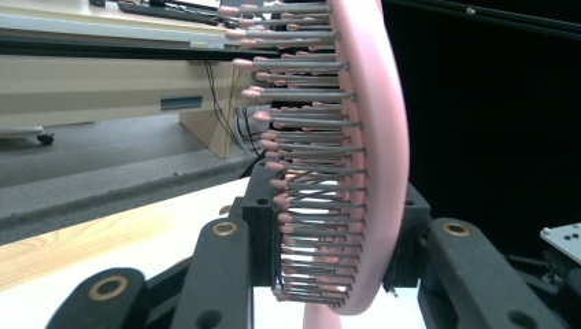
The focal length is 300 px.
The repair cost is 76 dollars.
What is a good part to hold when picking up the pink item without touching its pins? Its smooth handle
distance camera the brush at (356,170)
In mm, please. Leave out the unit. 69
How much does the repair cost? 76 dollars
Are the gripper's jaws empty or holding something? Holding something
What's the z-distance of the spot at (432,103) from the camera? In mm, please. Leave out the unit. 1043
Need to know if the spot at (29,261) is further from the camera than the spot at (165,14). True or false? False.
What's the extra depth of the spot at (99,62) beyond the spot at (417,220)? In mm, please. Leave out the unit. 1087
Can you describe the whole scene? A dark gripper holds a pink hairbrush with grey, pink-tipped bristles above a white and wood-coloured surface. Behind it are a desk with hanging cables and a grey floor, while the right side of the background is mostly black.
